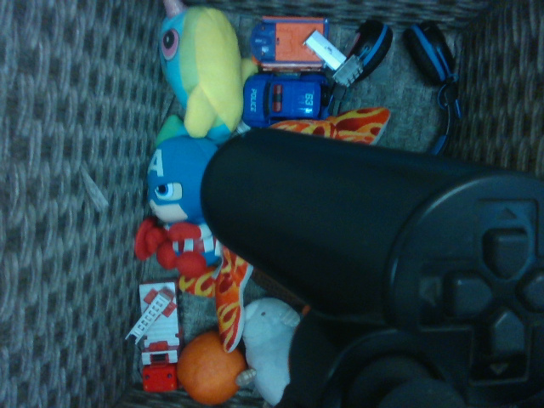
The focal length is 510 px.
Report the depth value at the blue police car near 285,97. 0.557 m
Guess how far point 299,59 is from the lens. 0.571 m
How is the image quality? The image is dim, slightly blurry and grainy, with a bluish tint.
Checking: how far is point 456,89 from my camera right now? 0.574 m
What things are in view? A black game controller, plush toys, toy vehicles, a headset, a round orange object and a flame-patterned item in a woven basket.
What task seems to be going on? Probably picking or placing items in a basket
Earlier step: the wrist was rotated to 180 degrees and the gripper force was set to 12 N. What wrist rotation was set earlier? 180 degrees
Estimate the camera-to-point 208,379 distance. 0.553 m
